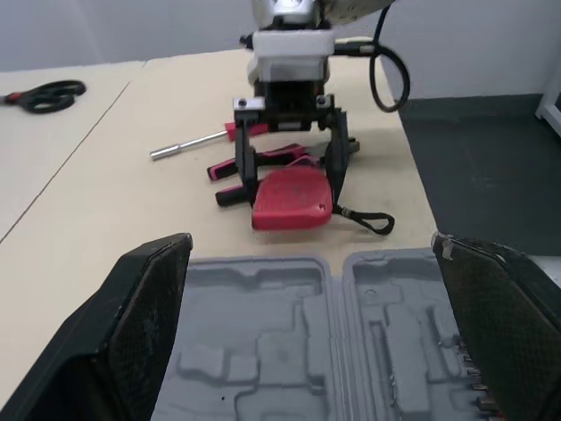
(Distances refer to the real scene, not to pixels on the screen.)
distance from point column 304, row 169 to point column 418, row 370 is roughly 16.4 cm
The range from the camera to point column 418, row 370 is 18.6 cm.
The distance between the lens and point column 248, row 149 is 27.6 cm.
